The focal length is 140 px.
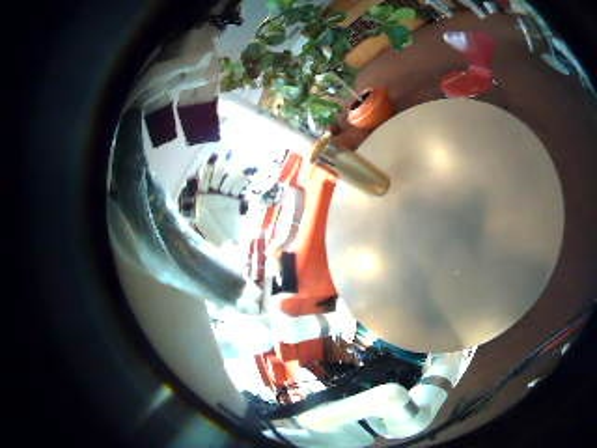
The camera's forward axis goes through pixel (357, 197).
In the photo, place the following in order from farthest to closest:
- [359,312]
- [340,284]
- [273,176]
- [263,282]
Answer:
[273,176]
[263,282]
[340,284]
[359,312]

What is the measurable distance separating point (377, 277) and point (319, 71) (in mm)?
2100

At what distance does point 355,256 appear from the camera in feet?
1.664

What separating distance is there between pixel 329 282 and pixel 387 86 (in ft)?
10.636

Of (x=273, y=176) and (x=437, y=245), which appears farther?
(x=273, y=176)

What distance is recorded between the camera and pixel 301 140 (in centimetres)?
272.5

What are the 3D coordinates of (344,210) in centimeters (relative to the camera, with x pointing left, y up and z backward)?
(6.8, -5.9, -65.6)

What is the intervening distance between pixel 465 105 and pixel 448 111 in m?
0.068

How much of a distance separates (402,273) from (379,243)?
12.4 cm

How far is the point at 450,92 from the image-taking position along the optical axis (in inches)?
30.86

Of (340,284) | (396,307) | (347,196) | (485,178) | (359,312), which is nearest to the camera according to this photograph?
(485,178)

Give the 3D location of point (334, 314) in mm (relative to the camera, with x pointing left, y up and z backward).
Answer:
(100, -494, -476)

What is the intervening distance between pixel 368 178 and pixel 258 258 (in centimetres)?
438.5

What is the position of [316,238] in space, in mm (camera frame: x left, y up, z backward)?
(345, -330, -1087)

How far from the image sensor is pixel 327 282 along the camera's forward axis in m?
1.197

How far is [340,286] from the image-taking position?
0.505m

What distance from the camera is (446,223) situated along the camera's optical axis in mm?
326

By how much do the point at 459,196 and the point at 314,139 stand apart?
10.903 ft

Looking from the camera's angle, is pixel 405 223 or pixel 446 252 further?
pixel 405 223

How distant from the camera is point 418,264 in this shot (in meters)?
0.339

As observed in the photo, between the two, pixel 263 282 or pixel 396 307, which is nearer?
pixel 396 307

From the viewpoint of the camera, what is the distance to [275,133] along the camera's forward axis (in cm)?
241.9

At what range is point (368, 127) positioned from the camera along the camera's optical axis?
5.746 ft
